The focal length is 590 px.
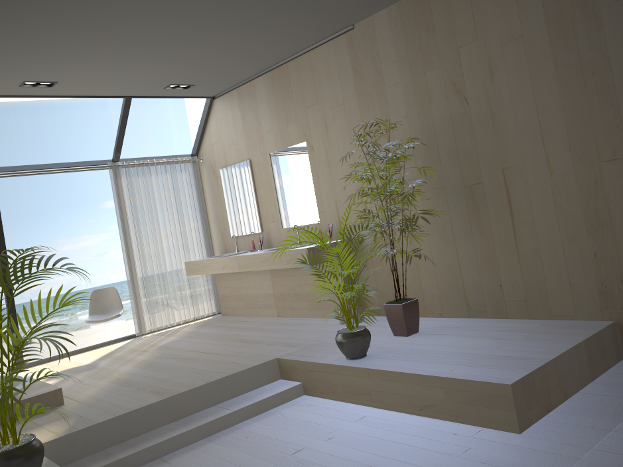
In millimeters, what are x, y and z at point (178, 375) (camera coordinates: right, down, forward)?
(-1052, 1119, 4717)

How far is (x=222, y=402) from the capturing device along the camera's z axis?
4378 mm

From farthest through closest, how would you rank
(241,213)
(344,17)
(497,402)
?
(241,213) > (344,17) > (497,402)

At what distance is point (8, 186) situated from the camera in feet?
51.3

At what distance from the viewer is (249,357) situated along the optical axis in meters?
4.90

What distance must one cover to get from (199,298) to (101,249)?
10129 millimetres

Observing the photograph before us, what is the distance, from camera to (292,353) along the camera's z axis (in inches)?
189

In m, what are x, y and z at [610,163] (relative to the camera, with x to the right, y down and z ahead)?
(1.99, -0.47, 3.87)

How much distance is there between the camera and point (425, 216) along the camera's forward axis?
510 cm

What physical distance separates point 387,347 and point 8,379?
257cm

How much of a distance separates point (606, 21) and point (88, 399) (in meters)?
4.50

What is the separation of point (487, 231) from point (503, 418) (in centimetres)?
179

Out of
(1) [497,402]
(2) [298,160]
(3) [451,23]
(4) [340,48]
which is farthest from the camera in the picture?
(2) [298,160]

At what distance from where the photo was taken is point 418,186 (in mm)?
4915

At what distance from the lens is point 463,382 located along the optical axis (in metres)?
3.38

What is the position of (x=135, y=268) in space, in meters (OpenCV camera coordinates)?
(-2.09, 0.42, 7.03)

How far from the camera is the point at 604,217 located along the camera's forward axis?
13.0ft

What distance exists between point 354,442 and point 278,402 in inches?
40.8

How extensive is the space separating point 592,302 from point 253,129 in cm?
412

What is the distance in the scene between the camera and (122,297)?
55.2 ft

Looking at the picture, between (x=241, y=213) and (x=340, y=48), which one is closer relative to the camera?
(x=340, y=48)

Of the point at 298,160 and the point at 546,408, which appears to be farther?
the point at 298,160
